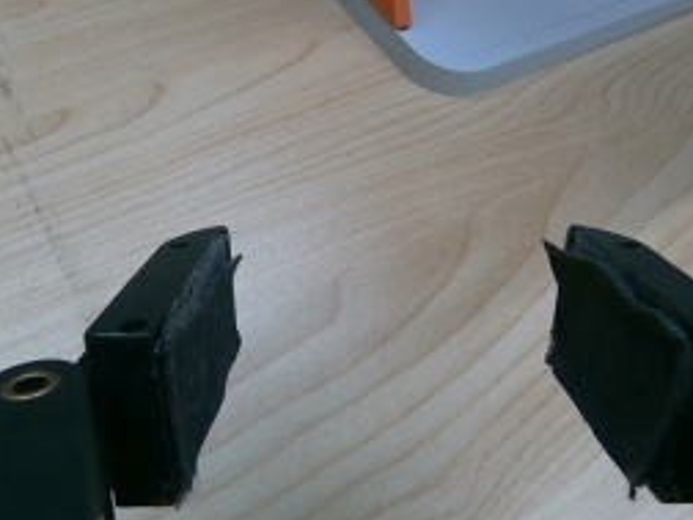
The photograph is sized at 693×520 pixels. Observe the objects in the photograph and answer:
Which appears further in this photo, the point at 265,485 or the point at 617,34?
the point at 617,34

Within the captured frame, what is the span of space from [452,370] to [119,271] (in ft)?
0.327

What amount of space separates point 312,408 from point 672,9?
266 mm

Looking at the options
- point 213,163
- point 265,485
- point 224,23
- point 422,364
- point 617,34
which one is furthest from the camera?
point 617,34

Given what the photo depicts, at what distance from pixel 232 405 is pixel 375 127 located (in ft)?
0.376

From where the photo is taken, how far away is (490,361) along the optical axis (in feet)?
0.570

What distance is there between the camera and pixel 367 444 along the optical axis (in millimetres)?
155

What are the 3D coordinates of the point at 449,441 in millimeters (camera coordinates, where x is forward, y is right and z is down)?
(159, 28, 49)

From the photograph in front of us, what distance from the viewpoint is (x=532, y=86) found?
0.808 ft

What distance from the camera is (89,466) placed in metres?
0.060

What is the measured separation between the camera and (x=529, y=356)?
177 millimetres

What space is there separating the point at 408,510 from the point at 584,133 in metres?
0.164

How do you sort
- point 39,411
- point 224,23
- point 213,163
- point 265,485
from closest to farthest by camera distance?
point 39,411
point 265,485
point 213,163
point 224,23

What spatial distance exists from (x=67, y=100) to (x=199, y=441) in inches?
6.28

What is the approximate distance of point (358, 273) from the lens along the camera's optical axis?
7.22 inches

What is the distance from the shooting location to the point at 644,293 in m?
0.084

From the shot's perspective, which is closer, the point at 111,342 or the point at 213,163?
the point at 111,342

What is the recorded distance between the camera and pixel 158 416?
0.075 metres

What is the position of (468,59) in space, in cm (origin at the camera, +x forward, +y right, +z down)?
(23.3, 4.8, -7.8)

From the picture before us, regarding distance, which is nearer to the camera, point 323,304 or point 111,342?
point 111,342

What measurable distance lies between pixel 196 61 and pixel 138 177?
5.8cm

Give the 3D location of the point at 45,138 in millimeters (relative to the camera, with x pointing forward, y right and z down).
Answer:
(193, -96, -39)

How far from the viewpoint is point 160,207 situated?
185 millimetres
